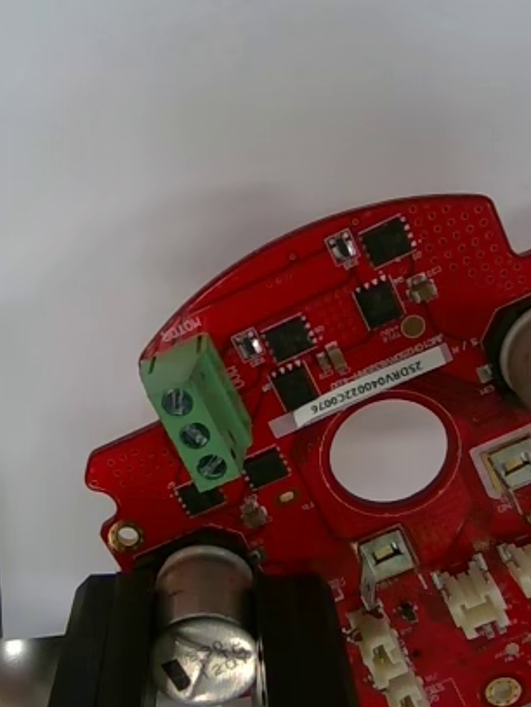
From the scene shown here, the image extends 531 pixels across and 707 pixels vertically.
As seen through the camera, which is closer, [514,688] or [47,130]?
[47,130]

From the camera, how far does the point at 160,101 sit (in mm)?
106

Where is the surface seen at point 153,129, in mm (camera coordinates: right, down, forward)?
(-18, -37, 108)

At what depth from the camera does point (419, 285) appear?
0.336 ft

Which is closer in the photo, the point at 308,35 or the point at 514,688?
the point at 308,35

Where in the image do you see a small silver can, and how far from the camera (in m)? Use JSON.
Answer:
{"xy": [202, 648], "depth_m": 0.099}

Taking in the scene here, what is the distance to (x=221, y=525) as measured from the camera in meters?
0.113

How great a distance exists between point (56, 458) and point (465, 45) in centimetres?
10.6

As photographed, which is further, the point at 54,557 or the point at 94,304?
the point at 54,557

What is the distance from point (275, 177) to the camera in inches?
4.55

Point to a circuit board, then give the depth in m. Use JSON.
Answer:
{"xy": [467, 257], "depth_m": 0.102}

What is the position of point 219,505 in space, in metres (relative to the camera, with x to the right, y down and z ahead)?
(-0.008, 0.024, 0.112)

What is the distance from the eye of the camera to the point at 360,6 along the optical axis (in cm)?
10.4

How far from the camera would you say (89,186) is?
11.0 centimetres

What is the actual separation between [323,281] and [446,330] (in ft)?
0.067

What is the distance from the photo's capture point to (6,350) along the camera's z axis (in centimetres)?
12.2

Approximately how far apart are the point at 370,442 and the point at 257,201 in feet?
0.145

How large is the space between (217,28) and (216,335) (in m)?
0.048

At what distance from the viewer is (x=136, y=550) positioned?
114 mm
